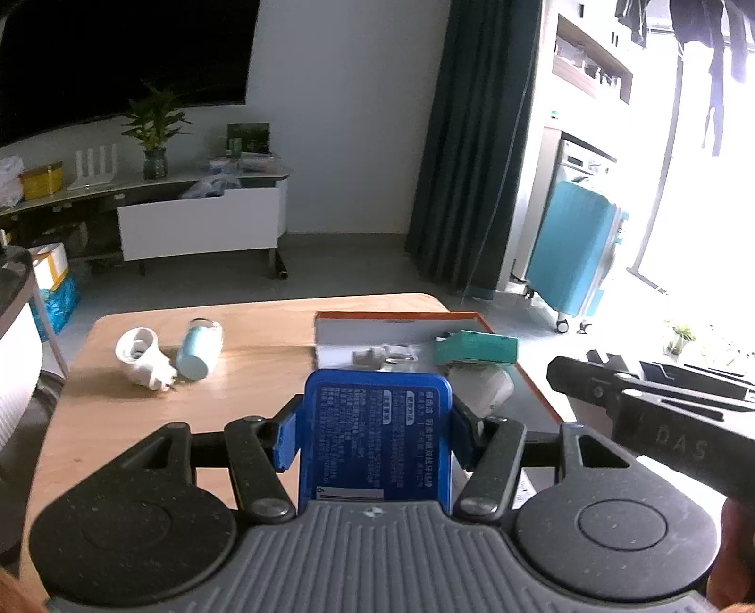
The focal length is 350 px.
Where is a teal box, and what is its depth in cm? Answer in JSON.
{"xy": [475, 349], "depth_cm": 34.6}
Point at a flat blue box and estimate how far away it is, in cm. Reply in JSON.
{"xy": [375, 435], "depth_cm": 11.8}
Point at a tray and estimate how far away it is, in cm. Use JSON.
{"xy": [402, 318], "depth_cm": 44.7}
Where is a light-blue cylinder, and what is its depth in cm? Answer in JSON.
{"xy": [197, 349], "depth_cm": 34.0}
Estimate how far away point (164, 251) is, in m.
1.050
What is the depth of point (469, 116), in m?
1.202
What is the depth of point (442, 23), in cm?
122.0
